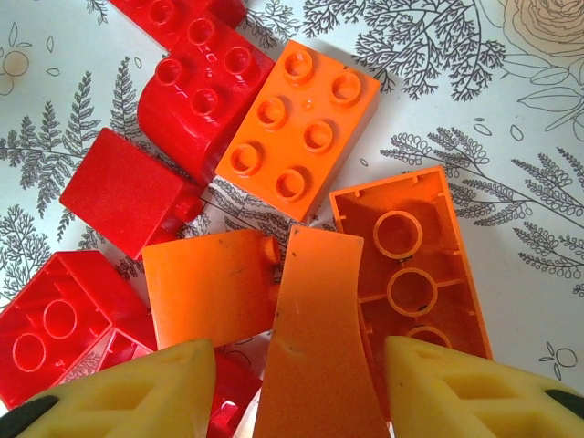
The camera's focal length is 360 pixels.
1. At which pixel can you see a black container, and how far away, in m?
not in frame
2. please estimate depth for the orange brick at x=315, y=338
roughly 0.089 m
